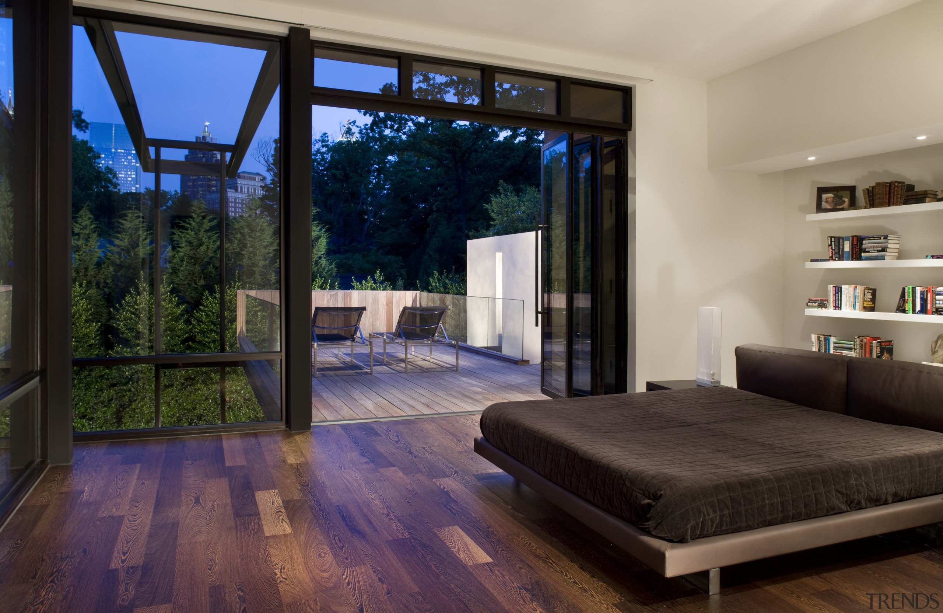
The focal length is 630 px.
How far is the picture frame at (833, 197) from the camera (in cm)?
505.5
